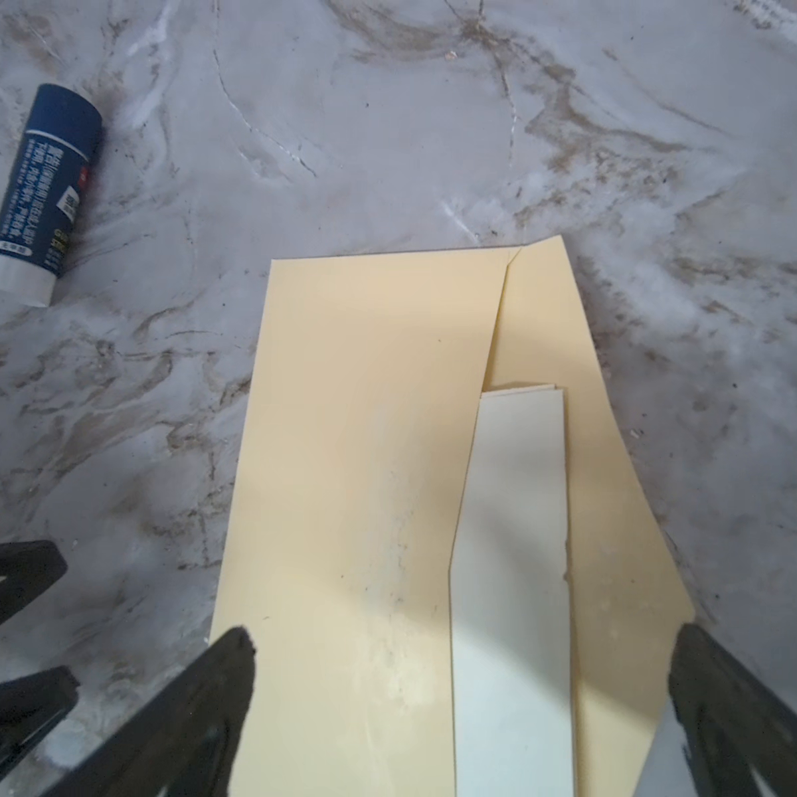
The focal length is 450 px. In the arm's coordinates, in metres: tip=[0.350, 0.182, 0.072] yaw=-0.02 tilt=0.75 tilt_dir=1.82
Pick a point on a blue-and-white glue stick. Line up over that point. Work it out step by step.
Blue-and-white glue stick: at (19, 269)
Going straight down, the gripper lands at: (501, 600)
Gap right in the image ≈ -0.213 m
Gap up in the image ≈ 0.129 m
Image right, in the arm's axes = (cos(yaw), sin(yaw)) = (cos(-0.02), sin(-0.02)) = (1.000, -0.020)
Image up, in the arm's axes = (-sin(yaw), cos(yaw)) = (0.020, 1.000)
Move = gap right · image right + gap up · image up = -0.213 · (1.000, -0.020) + 0.129 · (0.020, 1.000) = (-0.210, 0.133) m
New position = tip + move = (0.350, 0.182) + (-0.210, 0.133) = (0.140, 0.315) m
Distance to move = √((-0.210)² + 0.133²) = 0.249 m
Already lined up (within 0.02 m)? 0.249 ≥ 0.02, so no
